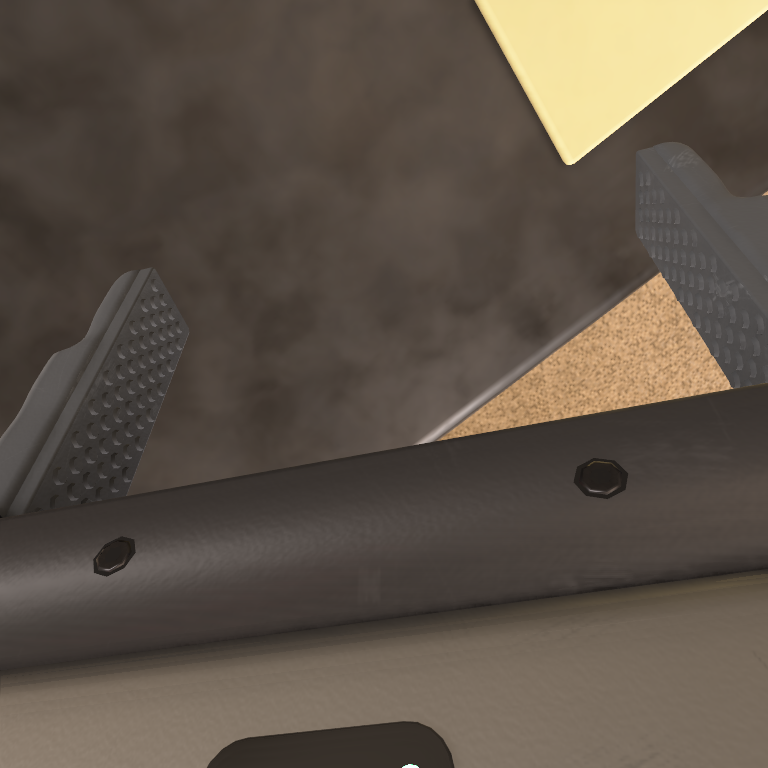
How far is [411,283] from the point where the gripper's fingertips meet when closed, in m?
0.209

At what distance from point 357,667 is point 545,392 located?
88.6cm

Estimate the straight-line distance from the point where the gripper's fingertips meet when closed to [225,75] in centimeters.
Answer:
19.9

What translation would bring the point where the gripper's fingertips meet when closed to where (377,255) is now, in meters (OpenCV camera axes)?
(-0.005, -0.038, 0.196)

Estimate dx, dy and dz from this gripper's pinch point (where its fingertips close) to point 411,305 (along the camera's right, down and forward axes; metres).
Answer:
(0.014, -0.013, 0.212)

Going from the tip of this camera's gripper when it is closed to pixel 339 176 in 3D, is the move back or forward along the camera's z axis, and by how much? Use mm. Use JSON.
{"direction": "forward", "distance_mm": 175}

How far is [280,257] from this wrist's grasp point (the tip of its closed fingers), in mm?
197

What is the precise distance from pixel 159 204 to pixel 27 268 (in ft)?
0.237

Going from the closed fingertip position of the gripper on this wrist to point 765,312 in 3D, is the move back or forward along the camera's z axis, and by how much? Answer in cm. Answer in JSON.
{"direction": "back", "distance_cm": 6.1}

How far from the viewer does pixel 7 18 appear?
270 millimetres

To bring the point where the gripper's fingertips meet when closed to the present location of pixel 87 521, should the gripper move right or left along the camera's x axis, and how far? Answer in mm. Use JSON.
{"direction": "left", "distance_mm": 35}

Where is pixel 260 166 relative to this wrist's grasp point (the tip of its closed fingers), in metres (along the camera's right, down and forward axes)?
(-0.063, -0.076, 0.166)

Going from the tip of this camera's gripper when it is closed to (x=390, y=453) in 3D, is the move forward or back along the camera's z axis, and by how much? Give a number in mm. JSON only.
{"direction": "back", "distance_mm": 81}

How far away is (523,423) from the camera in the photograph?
3.019 ft

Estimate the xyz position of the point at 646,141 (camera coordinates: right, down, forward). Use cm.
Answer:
(14.4, -13.3, 35.0)

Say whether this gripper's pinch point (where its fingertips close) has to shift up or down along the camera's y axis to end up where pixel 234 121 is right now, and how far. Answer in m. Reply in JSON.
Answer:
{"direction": "up", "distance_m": 0.094}

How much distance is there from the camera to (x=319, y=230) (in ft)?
1.095

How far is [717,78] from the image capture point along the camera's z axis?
0.343 metres

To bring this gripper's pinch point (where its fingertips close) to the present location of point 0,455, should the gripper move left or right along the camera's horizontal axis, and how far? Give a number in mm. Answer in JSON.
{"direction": "left", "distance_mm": 67}

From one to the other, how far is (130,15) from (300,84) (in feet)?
0.255
